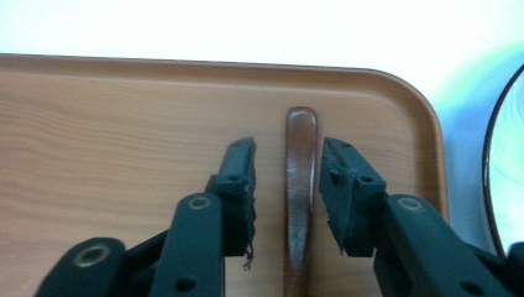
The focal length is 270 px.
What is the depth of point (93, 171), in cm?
14.9
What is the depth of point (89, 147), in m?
0.154
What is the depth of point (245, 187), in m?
0.075
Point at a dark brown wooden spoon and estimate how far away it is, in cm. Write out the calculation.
Location: (299, 204)
Edge pixels: (286, 201), (313, 202)
Apparent size = √((313 - 286)² + (202 - 201)²) = 27 px
Physical size ≈ 1.3 cm
Depth = focal length × physical size / apparent size = 270 × 1.3 / 27 = 13.0 cm
